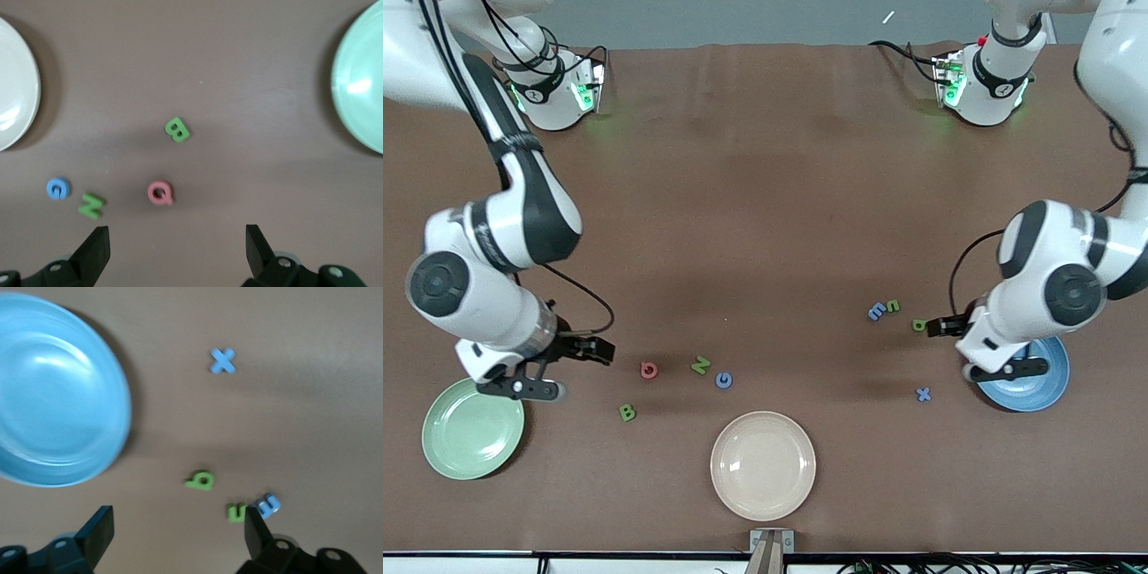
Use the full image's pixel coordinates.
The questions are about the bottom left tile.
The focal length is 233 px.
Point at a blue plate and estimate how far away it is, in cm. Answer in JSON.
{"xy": [60, 394], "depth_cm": 25.4}
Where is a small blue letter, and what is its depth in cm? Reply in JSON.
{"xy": [268, 505], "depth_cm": 29.8}
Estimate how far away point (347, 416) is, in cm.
26.8
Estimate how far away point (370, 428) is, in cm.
27.2
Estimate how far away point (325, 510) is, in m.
0.31
